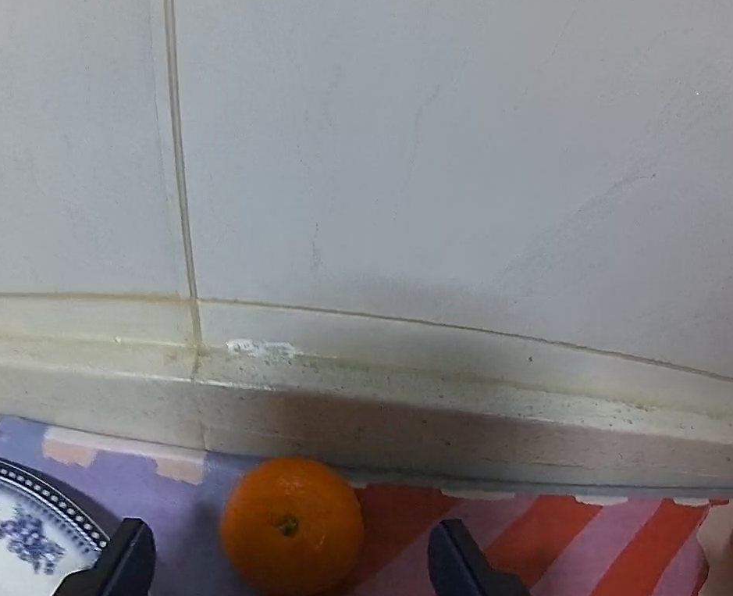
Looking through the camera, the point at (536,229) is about 12.2 centimetres away.
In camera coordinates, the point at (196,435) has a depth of 14.7 centimetres.
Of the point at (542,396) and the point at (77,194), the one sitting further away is the point at (542,396).
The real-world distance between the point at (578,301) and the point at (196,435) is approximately 12.9 centimetres.
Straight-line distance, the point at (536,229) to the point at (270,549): 10.9 centimetres.
